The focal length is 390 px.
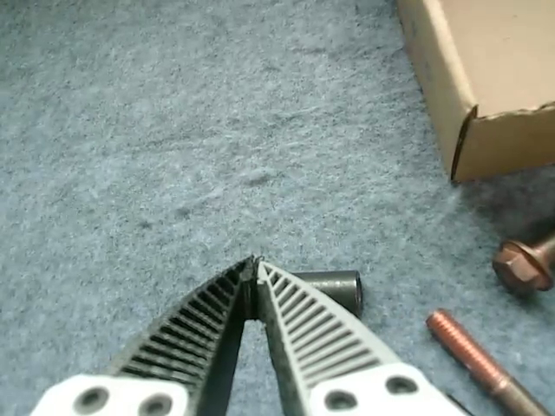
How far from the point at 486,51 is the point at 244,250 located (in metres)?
0.140

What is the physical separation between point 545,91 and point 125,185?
0.205m

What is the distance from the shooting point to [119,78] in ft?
0.829

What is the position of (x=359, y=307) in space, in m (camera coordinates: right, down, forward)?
(0.031, 0.038, 0.147)

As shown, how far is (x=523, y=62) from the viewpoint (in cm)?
16.6

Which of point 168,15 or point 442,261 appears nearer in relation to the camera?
point 442,261

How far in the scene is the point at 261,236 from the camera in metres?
0.180

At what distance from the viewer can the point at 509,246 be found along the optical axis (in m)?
0.135

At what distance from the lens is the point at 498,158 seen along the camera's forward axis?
5.49 inches

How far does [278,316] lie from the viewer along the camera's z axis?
100 millimetres

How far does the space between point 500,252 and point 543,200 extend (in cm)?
3.0

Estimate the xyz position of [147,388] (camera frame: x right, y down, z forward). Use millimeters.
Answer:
(-25, 35, 76)

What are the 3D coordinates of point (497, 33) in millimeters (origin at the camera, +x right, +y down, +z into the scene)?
(98, -77, 175)

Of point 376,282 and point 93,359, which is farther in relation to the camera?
point 93,359

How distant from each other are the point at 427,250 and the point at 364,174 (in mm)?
42

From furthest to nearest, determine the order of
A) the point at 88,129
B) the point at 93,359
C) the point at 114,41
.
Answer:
the point at 114,41 > the point at 88,129 > the point at 93,359

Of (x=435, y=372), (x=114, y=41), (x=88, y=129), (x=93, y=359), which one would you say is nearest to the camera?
(x=435, y=372)

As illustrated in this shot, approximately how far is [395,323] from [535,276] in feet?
0.162

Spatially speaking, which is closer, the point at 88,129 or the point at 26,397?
the point at 26,397

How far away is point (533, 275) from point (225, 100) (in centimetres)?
16.5

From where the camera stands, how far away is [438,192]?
161 millimetres

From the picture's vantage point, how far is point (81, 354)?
0.618 ft

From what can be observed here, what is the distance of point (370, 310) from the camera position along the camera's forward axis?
0.502 ft
